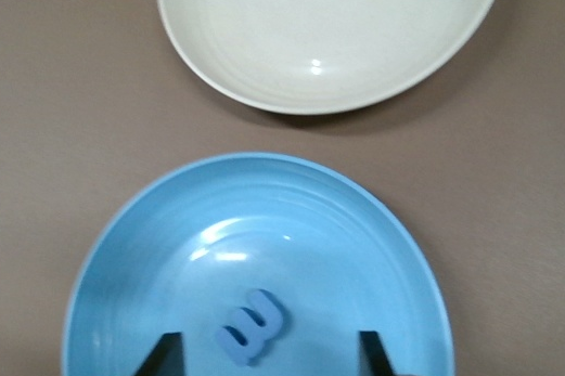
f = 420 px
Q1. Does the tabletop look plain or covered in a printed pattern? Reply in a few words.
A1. Plain, no printed pattern

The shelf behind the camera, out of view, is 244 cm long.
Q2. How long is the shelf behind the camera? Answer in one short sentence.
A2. The shelf behind the camera is 244 cm long.

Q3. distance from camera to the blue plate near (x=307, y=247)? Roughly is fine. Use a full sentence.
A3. The distance between the lens and the blue plate near (x=307, y=247) is 23 centimetres.

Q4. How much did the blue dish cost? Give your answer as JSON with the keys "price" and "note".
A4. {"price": null, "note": "The photo can't show what the dish cost."}

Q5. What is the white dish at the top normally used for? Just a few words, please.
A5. Holding or serving food

